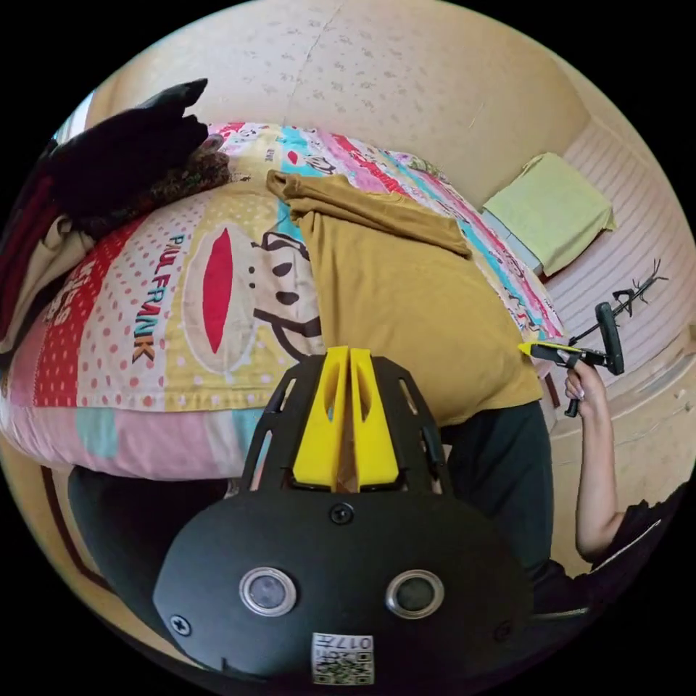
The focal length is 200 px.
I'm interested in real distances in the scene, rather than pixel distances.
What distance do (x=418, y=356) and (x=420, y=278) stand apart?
16.4cm

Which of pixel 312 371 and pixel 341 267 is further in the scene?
pixel 341 267

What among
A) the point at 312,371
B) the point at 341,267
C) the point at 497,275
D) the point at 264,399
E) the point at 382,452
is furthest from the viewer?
the point at 497,275

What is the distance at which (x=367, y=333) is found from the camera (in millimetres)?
226

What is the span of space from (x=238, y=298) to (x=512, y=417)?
53.6 cm

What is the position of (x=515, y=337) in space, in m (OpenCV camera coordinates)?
(0.379, -0.039, 0.376)

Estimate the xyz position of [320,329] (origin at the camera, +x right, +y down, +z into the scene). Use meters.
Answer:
(-0.031, -0.027, 0.214)

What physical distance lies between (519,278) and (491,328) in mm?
744

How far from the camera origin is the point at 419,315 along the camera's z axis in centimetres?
27.4

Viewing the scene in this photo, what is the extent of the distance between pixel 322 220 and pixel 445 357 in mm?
291

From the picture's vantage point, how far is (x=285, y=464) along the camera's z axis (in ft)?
0.205

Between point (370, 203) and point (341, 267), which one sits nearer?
point (341, 267)

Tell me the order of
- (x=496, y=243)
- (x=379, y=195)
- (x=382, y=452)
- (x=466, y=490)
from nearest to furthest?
(x=382, y=452)
(x=466, y=490)
(x=379, y=195)
(x=496, y=243)

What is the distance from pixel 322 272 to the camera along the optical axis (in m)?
0.236

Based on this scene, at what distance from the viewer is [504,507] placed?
0.247 m

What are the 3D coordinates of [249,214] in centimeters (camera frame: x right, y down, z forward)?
(-16.1, -22.4, 25.8)

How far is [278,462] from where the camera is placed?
0.205 ft

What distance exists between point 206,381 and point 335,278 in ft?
0.593

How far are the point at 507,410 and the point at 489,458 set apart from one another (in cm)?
11.6

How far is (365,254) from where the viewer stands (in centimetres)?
29.9

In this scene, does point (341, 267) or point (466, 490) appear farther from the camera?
point (466, 490)

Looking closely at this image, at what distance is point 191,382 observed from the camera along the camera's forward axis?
14.3 centimetres

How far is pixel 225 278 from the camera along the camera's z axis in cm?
19.0
